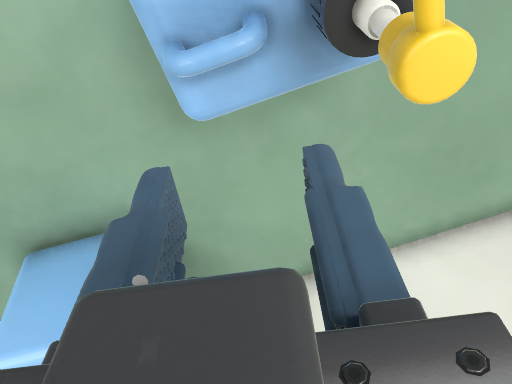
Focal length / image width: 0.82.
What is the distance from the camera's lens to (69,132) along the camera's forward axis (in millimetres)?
464

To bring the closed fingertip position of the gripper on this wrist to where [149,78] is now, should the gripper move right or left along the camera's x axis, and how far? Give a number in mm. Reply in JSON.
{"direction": "left", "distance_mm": 105}

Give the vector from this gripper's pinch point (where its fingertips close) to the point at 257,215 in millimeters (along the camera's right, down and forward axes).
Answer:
(7, 34, 421)

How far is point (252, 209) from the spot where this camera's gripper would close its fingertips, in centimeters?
41.3

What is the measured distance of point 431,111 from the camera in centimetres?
51.1

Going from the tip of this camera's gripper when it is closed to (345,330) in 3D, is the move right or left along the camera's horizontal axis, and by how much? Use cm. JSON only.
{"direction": "right", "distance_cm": 2.1}

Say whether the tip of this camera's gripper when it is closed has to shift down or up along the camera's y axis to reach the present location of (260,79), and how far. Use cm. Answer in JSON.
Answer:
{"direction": "up", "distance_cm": 7.1}

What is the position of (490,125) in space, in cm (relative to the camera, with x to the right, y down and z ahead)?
(29.7, -8.4, 53.7)

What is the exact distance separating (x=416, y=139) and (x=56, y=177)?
1.449 ft

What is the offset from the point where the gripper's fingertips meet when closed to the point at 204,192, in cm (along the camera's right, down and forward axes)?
(-6.1, 0.2, 38.3)

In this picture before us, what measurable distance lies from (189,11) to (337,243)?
18.7cm

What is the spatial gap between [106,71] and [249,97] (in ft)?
0.712

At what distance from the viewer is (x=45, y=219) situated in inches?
21.02

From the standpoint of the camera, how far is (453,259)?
618 millimetres

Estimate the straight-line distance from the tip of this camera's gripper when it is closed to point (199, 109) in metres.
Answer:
0.136

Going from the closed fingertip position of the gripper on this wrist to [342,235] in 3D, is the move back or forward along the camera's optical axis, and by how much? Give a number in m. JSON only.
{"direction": "back", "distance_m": 0.052}

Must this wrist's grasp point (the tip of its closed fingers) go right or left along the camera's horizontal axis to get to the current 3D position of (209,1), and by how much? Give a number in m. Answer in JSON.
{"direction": "left", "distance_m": 0.021}

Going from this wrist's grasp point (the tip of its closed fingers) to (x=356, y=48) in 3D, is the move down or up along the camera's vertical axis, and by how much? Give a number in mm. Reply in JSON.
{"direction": "up", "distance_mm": 74}

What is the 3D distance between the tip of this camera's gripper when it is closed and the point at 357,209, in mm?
55

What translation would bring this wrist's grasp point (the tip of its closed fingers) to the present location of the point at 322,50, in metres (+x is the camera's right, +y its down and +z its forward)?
(0.047, -0.087, 0.107)
